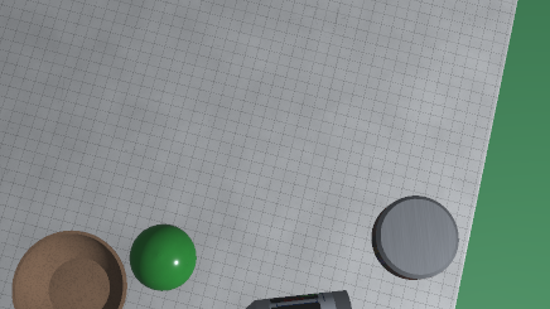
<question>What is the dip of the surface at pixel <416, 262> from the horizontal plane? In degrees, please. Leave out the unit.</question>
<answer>0</answer>
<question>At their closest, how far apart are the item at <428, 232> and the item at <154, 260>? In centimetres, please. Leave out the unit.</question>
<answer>18.3</answer>
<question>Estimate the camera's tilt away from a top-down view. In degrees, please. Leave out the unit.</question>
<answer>12</answer>
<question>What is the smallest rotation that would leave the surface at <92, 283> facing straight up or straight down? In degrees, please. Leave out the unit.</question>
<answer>0</answer>
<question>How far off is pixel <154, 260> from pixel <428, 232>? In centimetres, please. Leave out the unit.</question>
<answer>27.6</answer>
